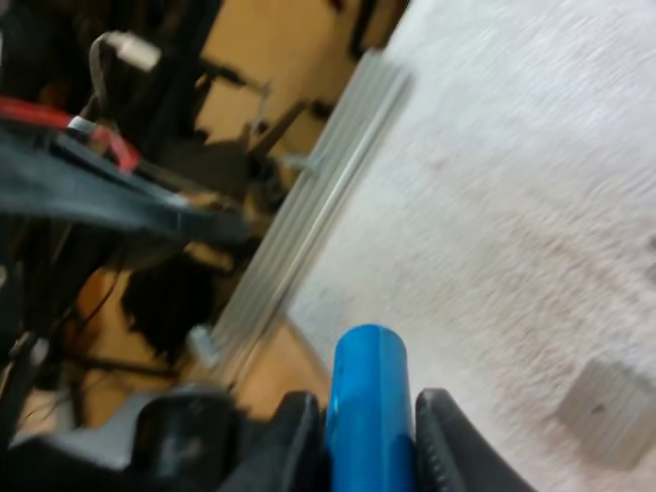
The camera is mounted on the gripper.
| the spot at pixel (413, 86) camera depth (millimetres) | 566 |
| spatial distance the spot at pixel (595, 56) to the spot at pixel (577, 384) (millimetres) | 220 |
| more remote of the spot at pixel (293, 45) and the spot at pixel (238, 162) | spot at pixel (293, 45) |
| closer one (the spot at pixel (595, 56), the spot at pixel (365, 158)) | spot at pixel (595, 56) |
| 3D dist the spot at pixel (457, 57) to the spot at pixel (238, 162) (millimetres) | 1398 |
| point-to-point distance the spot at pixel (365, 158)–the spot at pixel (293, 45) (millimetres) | 2046 |
